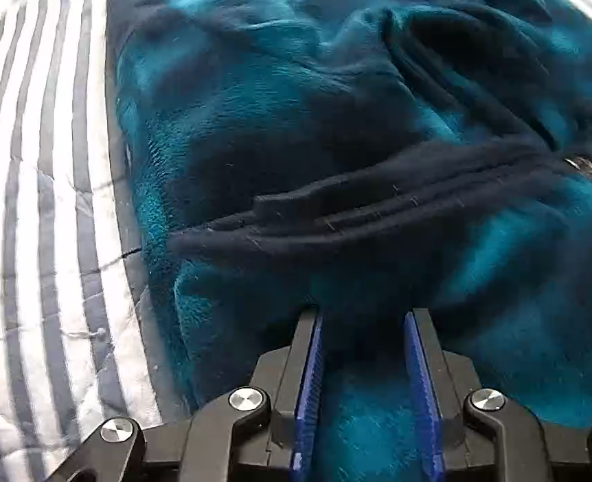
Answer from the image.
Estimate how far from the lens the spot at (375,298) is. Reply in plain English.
Seen from the camera, the spot at (375,298) lies at a depth of 12.0 centimetres.
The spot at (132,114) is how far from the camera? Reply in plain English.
The spot at (132,114) sits 17.1 centimetres from the camera.
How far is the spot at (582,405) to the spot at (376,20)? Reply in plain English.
distance from the spot at (582,405) to the spot at (376,20) is roughly 17.9 centimetres
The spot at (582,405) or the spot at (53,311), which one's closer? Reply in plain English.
Measured from the camera, the closer of the spot at (53,311) and the spot at (582,405) is the spot at (582,405).
